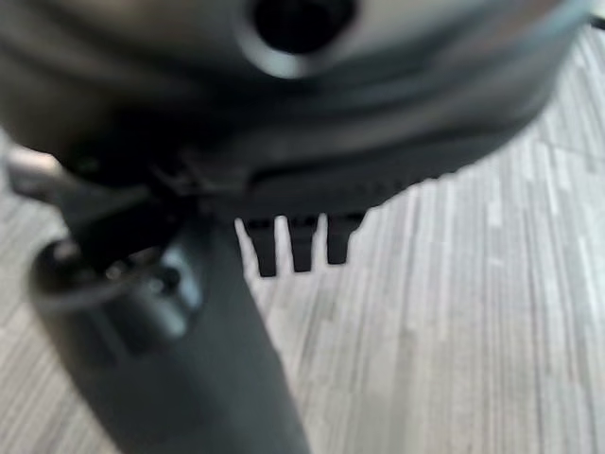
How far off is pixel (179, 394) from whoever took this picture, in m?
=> 0.070
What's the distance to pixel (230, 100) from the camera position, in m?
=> 0.050
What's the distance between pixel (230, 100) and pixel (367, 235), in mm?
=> 592
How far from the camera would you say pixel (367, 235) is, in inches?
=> 24.4
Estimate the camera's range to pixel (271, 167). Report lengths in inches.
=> 2.2
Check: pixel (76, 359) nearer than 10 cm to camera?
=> yes
